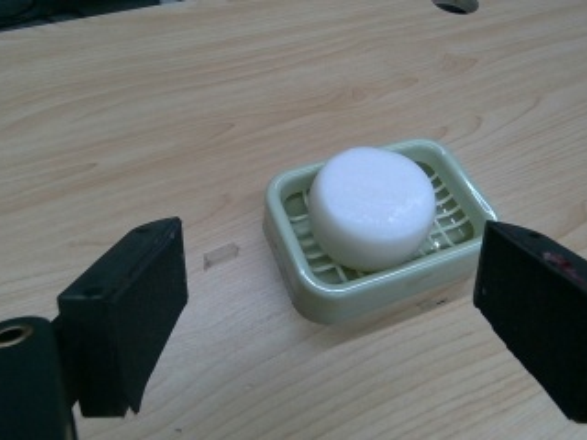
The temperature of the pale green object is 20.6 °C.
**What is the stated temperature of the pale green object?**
20.6 °C

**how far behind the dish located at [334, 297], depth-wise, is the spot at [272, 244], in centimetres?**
3.7

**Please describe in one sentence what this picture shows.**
The picture shows a round white bar of soap in a pale green soap dish on a light wooden surface, with two dark gripper fingers at the sides.

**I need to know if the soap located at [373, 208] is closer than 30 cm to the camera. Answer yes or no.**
Yes.

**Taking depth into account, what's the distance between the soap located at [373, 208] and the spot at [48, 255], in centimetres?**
18.5

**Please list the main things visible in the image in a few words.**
Soap, soap dish, wooden surface, gripper fingers

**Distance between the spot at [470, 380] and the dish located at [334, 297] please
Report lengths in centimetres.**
8.7

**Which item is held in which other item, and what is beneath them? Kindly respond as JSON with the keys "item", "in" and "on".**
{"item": "round white soap", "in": "pale green soap dish", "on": "light wooden surface"}

